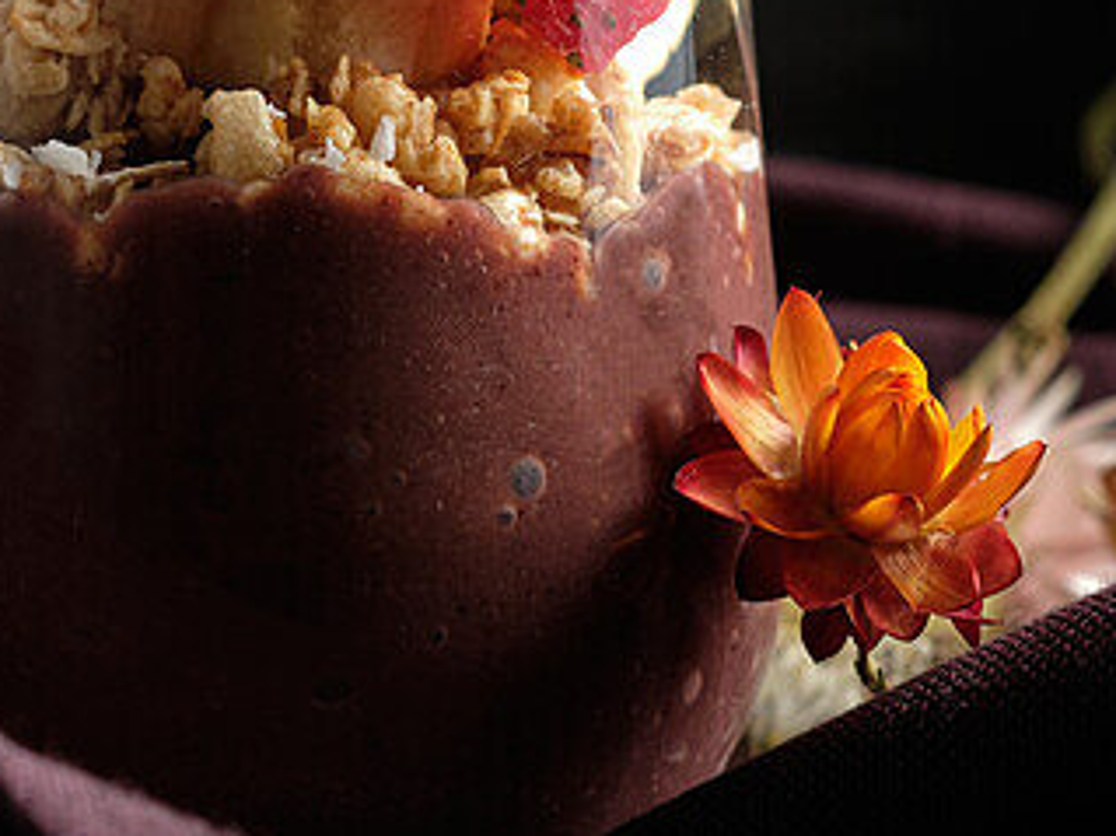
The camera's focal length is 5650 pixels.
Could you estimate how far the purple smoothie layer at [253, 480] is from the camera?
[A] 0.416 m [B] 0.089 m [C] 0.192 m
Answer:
[A]
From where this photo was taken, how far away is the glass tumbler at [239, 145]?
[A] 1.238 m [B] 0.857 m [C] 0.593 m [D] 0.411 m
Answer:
[D]
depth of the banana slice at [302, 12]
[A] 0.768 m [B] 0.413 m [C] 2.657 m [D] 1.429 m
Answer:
[B]
